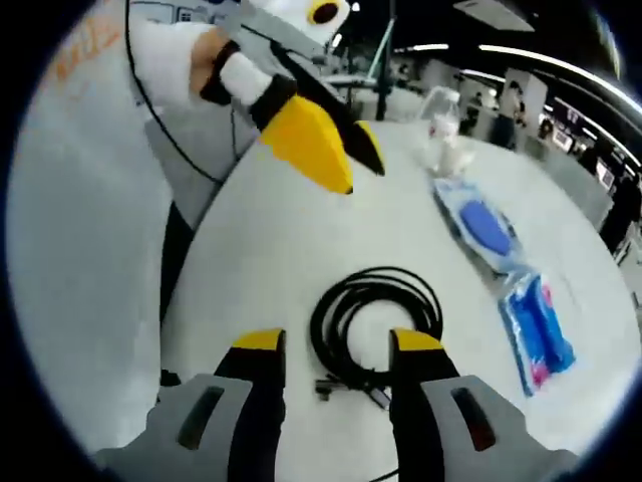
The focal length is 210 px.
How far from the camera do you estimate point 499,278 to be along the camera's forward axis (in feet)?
0.653

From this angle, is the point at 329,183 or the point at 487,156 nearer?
the point at 329,183

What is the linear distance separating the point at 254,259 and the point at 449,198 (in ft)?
0.956

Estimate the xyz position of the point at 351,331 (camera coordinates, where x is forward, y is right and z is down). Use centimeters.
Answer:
(16.4, 1.6, 8.1)

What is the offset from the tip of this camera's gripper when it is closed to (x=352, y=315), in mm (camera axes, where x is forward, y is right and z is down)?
(45, 6, 14)

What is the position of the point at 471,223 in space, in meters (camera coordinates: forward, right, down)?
(0.251, 0.195, -0.017)

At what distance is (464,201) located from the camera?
0.959 feet

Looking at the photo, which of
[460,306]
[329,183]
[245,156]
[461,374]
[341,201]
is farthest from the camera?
[245,156]

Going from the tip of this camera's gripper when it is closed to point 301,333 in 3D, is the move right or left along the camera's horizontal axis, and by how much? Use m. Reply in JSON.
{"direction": "left", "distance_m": 0.037}

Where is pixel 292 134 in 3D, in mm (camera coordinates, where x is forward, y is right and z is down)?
(81, -17, -42)

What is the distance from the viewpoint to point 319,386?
0.124m

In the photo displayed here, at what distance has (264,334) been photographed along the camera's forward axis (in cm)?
9.2

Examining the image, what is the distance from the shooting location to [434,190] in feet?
1.086

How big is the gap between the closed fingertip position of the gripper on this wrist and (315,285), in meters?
0.074

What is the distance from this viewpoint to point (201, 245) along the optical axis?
0.223 metres

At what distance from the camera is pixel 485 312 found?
170mm

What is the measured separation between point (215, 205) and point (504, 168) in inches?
29.72

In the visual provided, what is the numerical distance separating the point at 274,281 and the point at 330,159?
0.148 meters

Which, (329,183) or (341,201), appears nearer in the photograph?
(329,183)

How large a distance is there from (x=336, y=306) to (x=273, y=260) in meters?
0.083

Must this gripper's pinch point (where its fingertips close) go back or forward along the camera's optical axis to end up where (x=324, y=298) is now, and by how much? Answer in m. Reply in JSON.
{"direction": "forward", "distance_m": 0.053}

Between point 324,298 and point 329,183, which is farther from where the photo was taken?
point 324,298

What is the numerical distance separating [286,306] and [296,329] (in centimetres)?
2.4

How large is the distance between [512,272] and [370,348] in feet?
0.584

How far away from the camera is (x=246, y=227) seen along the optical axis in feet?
0.816

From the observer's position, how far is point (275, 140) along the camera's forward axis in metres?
0.083

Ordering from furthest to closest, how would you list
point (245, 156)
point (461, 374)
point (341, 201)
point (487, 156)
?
point (487, 156) → point (245, 156) → point (341, 201) → point (461, 374)
